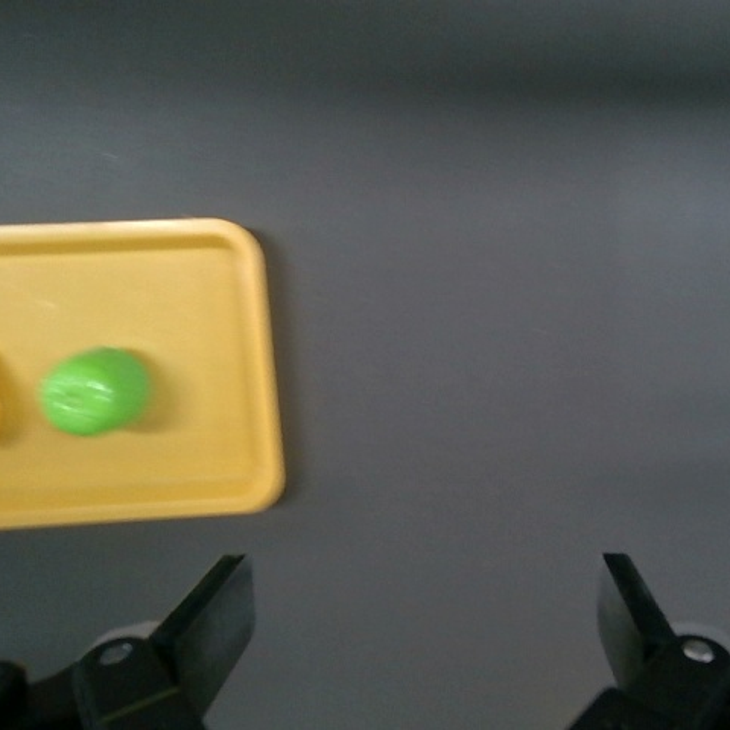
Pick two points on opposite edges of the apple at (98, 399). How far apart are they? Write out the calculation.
Actual size ≈ 7.1 cm
Edges: (85, 352), (108, 433)
Apparent size = √((108 − 85)² + (433 − 352)²) = 84 px
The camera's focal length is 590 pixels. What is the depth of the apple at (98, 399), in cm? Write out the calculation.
Depth = focal length × actual size ÷ apparent size = 590 × 7.1 ÷ 84 = 49.9 cm
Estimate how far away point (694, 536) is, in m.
0.615
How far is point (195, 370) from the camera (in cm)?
54.2
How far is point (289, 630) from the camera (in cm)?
59.3
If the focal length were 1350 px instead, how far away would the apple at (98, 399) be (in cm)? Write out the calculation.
Depth = focal length × actual size ÷ apparent size = 1350 × 7.1 ÷ 84 = 114.1 cm
